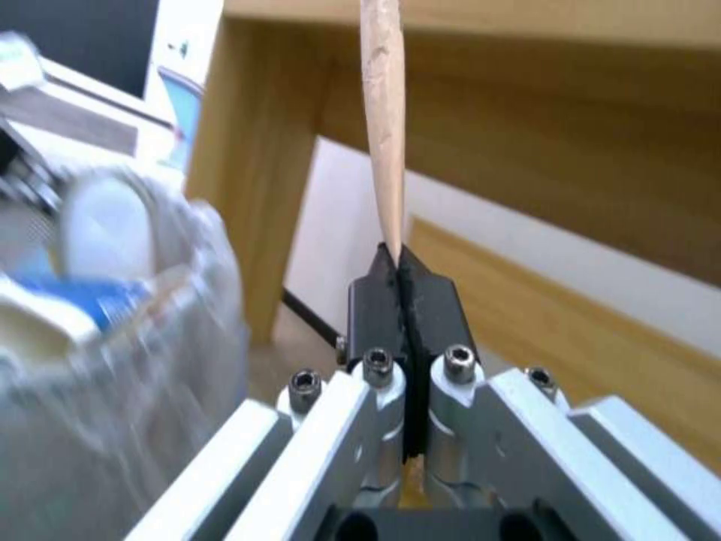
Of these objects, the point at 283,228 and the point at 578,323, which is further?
the point at 283,228

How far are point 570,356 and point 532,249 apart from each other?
679mm

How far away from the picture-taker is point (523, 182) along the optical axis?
0.764m

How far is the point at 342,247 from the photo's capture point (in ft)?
4.847

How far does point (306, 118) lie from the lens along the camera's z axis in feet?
3.828

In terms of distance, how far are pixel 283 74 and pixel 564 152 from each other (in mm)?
765

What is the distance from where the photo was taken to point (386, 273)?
12.6 centimetres

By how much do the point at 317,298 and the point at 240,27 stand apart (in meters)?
0.830

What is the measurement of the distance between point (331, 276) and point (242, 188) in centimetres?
52.4

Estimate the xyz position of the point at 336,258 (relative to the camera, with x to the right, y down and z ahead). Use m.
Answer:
(-0.100, -0.036, 1.490)

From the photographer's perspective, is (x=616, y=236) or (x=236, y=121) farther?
(x=236, y=121)

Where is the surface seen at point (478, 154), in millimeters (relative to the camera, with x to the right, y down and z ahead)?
(264, -196, 822)

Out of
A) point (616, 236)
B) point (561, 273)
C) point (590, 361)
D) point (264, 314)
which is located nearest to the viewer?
point (590, 361)

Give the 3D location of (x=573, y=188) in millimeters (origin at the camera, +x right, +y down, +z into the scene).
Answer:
(411, -118, 704)

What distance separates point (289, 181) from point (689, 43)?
100.3cm

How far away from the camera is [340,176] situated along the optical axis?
1515mm

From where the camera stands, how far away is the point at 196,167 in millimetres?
953

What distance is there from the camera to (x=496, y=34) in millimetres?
464

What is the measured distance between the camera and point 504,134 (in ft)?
2.575

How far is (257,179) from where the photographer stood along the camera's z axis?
1097 mm

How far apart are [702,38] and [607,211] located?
0.371 metres

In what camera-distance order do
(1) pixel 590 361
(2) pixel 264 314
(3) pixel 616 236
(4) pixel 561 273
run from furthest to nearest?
(2) pixel 264 314, (4) pixel 561 273, (3) pixel 616 236, (1) pixel 590 361

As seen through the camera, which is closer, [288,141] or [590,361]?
[590,361]
